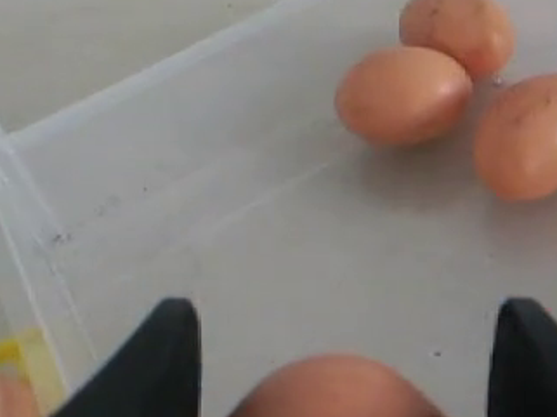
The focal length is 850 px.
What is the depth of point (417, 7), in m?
0.388
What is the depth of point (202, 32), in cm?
50.0
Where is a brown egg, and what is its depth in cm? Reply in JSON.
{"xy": [537, 141], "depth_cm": 31.1}
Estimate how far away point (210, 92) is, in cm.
39.0
